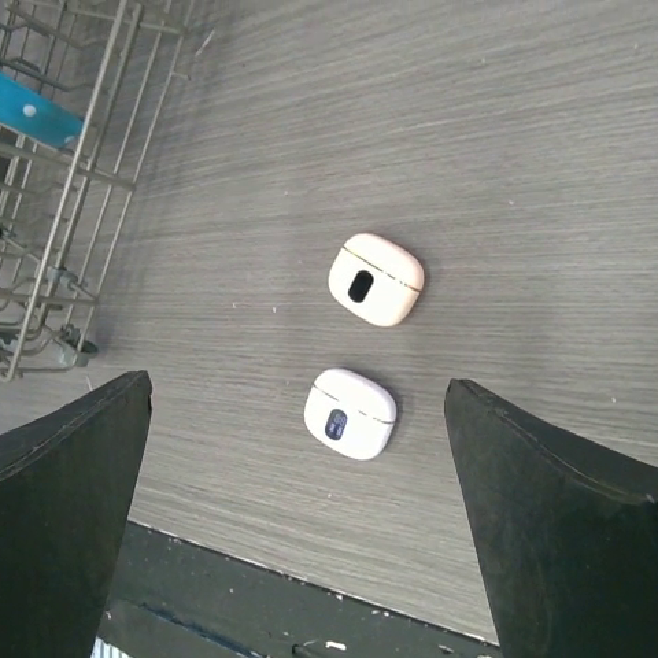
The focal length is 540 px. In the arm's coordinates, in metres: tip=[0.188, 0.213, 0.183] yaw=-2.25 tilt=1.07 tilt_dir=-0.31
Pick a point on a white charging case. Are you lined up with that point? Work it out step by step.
White charging case: at (350, 414)
Going straight down, the gripper lands at: (472, 384)
Error right in the picture: about -0.060 m
Error up in the picture: about -0.018 m
Picture right, in the arm's axes = (cos(yaw), sin(yaw)) = (cos(-2.25), sin(-2.25)) = (-0.628, -0.778)
Picture up, in the arm's axes = (-sin(yaw), cos(yaw)) = (0.778, -0.628)
Move = error right * picture right + error up * picture up = -0.060 * (-0.628, -0.778) + (-0.018) * (0.778, -0.628) = (0.024, 0.058) m
New position = tip + move = (0.188, 0.213) + (0.024, 0.058) = (0.212, 0.271) m
Length of the move = sqrt(0.024^2 + 0.058^2) = 0.063 m
Lined up (within 0.02 m)? 0.063 >= 0.02, so no
